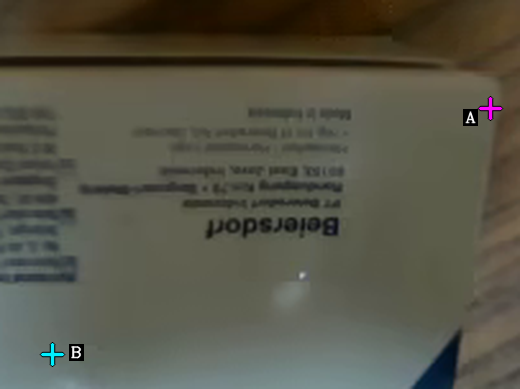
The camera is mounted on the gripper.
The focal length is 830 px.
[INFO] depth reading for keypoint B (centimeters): 9
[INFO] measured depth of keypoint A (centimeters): 9
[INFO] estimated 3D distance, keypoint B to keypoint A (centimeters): 5
